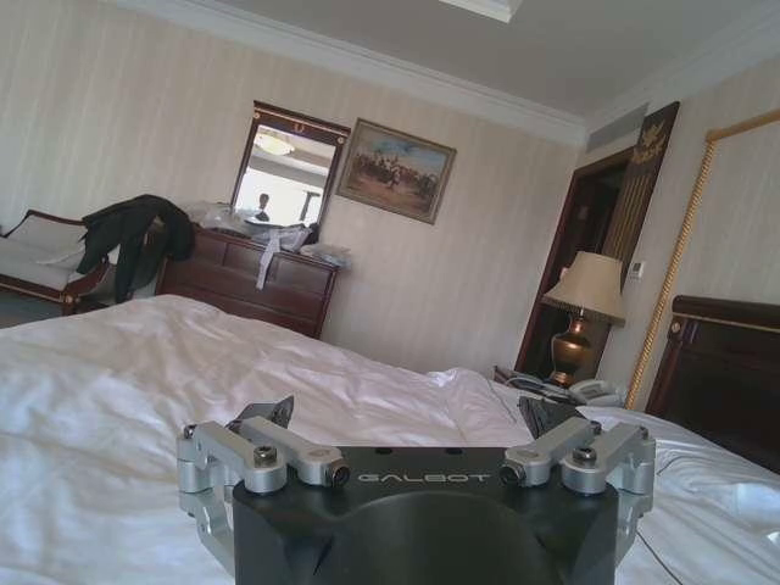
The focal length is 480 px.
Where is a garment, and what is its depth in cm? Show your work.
Location: (120, 224)
Endpoints: (107, 207), (153, 274)
Size in the image = √((153 - 107)² + (274 - 207)²) = 81 px
Actual size ≈ 50.2 cm
Distance = focal length × actual size / size in the image = 480 × 50.2 / 81 = 297.5 cm
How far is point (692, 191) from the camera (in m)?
2.29
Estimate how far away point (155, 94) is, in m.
3.63
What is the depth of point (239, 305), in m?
3.29
